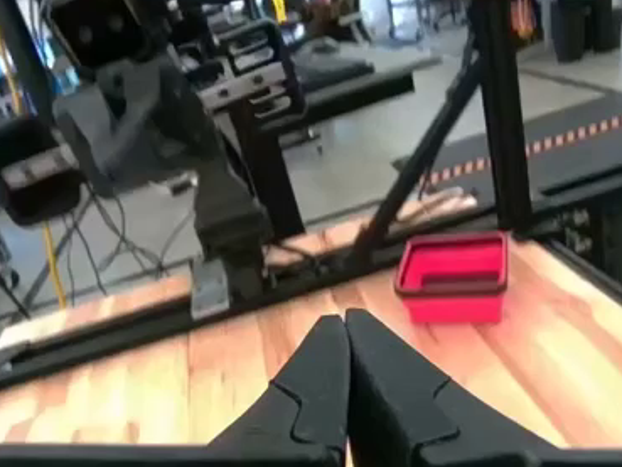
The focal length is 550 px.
### Give the depth of pixel <590, 435> relative to the camera.
A. 428 mm
B. 905 mm
A

### Give the depth of pixel <297, 216> relative to the camera.
A. 1166 mm
B. 2124 mm
A

### Give the depth of pixel <525, 225> relative to the camera.
A. 728 mm
B. 1369 mm
A

